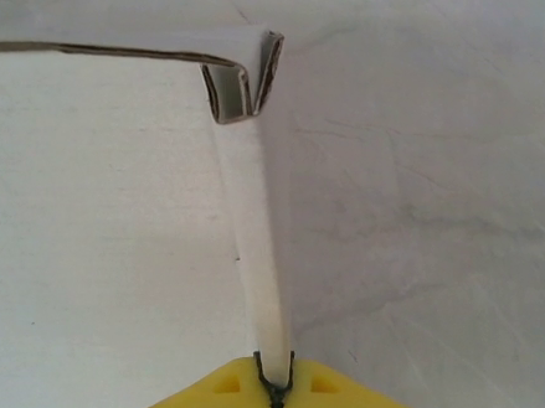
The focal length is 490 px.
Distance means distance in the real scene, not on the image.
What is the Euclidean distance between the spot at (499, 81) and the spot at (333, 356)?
14.3 cm.
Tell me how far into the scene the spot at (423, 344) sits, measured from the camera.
19.1 cm.
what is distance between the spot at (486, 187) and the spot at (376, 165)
4.7 cm.
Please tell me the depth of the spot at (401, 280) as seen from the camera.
20.2 cm.
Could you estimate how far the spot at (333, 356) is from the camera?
19.9 cm.
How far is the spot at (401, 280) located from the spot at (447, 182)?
4.7 cm.
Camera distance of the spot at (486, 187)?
20.5 cm.
